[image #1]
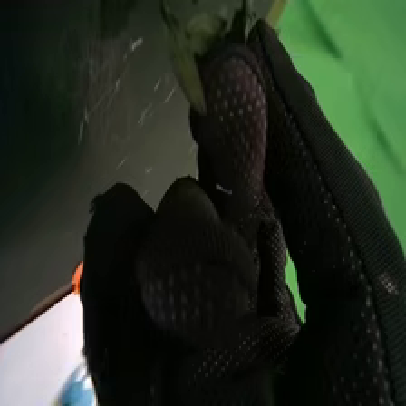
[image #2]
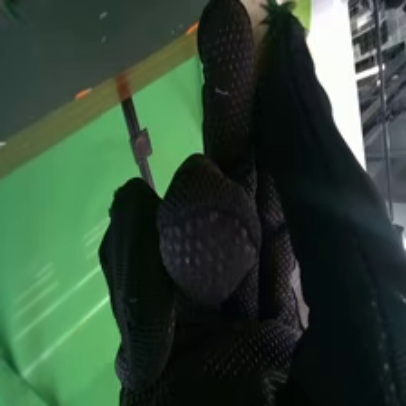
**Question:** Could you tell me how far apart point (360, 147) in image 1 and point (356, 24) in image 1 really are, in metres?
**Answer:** 0.373

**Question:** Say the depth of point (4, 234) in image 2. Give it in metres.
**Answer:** 0.962

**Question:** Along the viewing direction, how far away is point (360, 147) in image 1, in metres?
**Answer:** 1.099

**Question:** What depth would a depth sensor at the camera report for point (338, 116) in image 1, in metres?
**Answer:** 1.107

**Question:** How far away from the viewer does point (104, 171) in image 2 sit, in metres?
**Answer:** 1.095

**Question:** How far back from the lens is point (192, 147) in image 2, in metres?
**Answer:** 1.262

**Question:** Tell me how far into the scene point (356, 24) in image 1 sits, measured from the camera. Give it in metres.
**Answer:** 1.091

